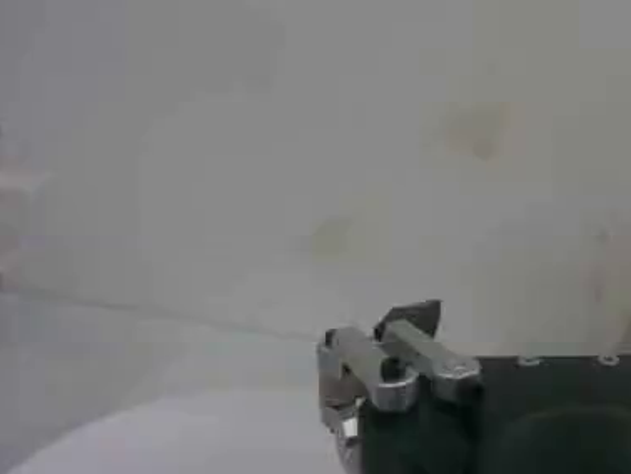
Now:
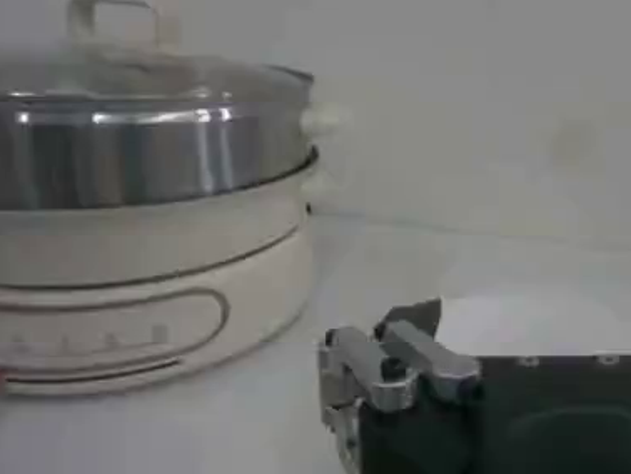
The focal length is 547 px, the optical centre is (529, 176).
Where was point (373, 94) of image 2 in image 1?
[106, 156]
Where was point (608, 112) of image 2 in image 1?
[372, 207]
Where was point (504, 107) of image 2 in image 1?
[262, 189]
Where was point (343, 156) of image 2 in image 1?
[52, 221]
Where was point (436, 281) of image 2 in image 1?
[129, 379]
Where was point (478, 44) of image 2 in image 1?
[242, 120]
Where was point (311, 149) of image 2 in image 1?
out of view
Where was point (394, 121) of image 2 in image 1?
[129, 188]
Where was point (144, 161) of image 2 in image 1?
out of view
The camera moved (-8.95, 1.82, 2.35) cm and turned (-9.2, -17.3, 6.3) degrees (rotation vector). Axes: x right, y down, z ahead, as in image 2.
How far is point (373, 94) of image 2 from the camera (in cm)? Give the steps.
In image 1: (106, 156)
Lens distortion: too large to triangulate
Estimated depth ≈ 74.2 cm
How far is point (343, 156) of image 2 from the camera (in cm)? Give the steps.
In image 1: (52, 221)
Lens distortion: too large to triangulate
Estimated depth ≈ 76.7 cm
